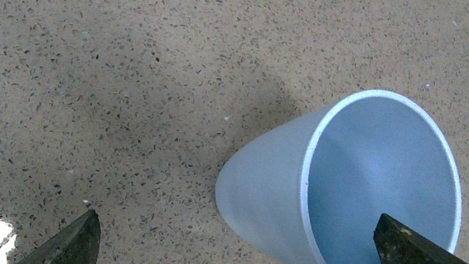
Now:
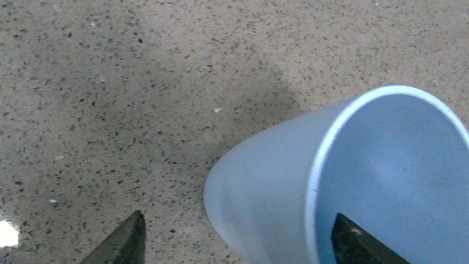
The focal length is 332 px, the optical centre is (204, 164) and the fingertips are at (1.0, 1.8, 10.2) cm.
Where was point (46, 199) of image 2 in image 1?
[80, 200]
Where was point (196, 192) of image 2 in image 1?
[210, 191]
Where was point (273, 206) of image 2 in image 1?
[275, 199]
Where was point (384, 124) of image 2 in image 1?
[367, 125]
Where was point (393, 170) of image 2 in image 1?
[380, 166]
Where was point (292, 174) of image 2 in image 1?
[286, 171]
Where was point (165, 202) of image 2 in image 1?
[182, 201]
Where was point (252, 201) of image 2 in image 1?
[259, 195]
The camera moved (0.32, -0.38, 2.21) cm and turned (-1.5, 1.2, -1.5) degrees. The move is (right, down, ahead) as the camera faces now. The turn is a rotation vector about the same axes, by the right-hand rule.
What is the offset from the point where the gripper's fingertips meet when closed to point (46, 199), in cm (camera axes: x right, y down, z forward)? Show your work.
Same point in image 1: (80, 200)
Lens distortion: small
With the camera's turn undone = (80, 200) rotated by (1.5, -1.2, 1.5) degrees = (72, 188)
Disparity in x = 72 - 46 = 26 px
Pixels from centre = 72 - 204 = -132 px
Depth = (focal length * move right - pixels from centre * move ahead) / disparity = (332 * 0.32 - (-132) * 2.21) / 26 = (106.24 - (-291.72)) / 26 = 397.96 / 26 = 15.3 cm
Right of the camera = (x - centre x) * depth / focal length = (46 - 204) * 15.3 / 332 = -7.3 cm
Down from the camera = (y - centre y) * depth / focal length = (199 - 164) * 15.3 / 332 = 1.6 cm
Offset = (right, down, depth) - fingertips = (-7.3, 1.6, 15.3) - (1.0, 1.8, 10.2) = (-8.3, -0.2, 5.1) cm
Between the fingers? no
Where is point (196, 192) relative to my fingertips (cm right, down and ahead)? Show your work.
Same point in image 1: (210, 191)
Lens distortion: small, but the shift is too small to rely on once the turn is undone
Estimated depth ~ 18.3 cm
Right of the camera = (x - centre x) * depth / focal length = (196 - 204) * 18.3 / 332 = -0.4 cm
Down from the camera = (y - centre y) * depth / focal length = (192 - 164) * 18.3 / 332 = 1.5 cm
Offset = (right, down, depth) - fingertips = (-0.4, 1.5, 18.3) - (1.0, 1.8, 10.2) = (-1.4, -0.3, 8.1) cm
Between the fingers? no
